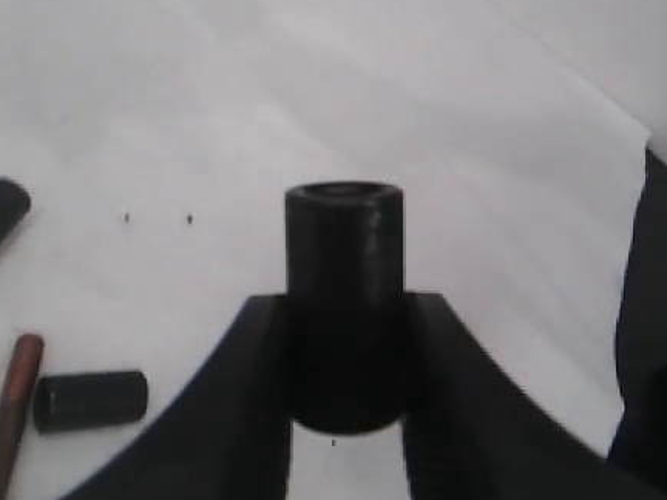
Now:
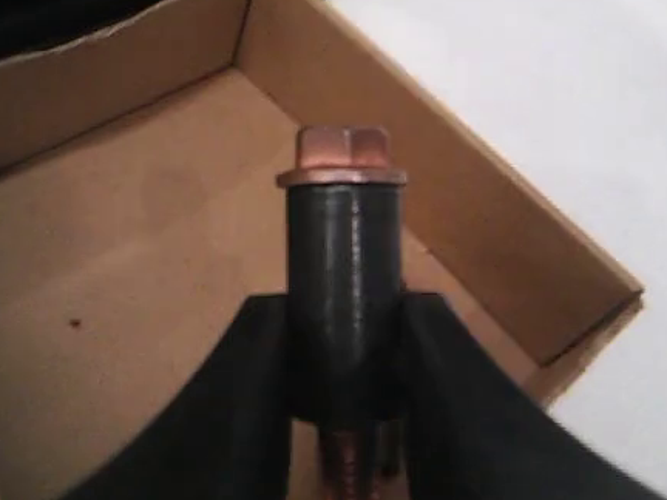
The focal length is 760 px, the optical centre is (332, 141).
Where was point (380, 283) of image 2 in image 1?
moved
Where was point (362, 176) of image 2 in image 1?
moved
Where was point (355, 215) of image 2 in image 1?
moved
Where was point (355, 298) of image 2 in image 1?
moved
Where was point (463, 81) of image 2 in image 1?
out of view
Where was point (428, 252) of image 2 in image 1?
out of view
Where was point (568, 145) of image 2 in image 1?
out of view
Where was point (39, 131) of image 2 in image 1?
out of view
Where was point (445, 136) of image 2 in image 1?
out of view
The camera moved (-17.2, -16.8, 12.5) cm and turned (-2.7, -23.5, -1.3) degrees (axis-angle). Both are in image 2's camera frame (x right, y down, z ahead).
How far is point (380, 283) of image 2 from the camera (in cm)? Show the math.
Match in image 1: it moved, so can't triangulate
Depth by eye ≈ 10.8 cm
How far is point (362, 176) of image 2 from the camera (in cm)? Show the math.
Match in image 1: it moved, so can't triangulate
Depth by eye ≈ 10.8 cm
